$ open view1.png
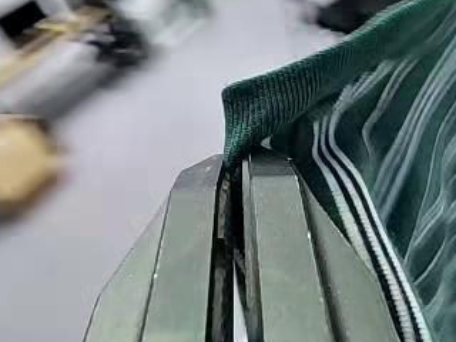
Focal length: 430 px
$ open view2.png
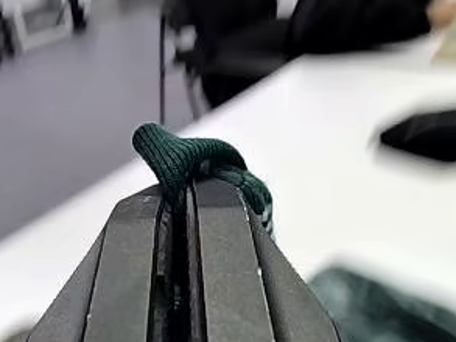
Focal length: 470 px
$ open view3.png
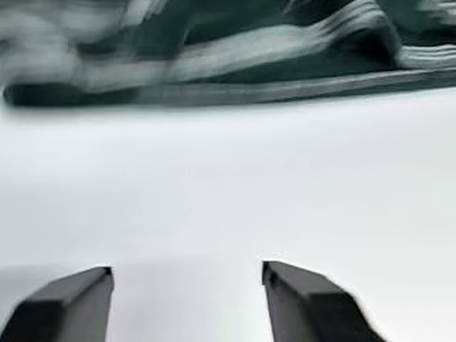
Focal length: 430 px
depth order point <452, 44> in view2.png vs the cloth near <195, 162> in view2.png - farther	point <452, 44> in view2.png
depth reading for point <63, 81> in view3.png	17cm
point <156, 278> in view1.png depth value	7cm
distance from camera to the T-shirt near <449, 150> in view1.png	17cm
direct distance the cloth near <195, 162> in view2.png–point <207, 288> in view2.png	3cm
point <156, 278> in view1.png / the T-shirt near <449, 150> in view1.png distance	15cm
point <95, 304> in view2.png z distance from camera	6cm
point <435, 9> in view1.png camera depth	13cm
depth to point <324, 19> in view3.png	22cm
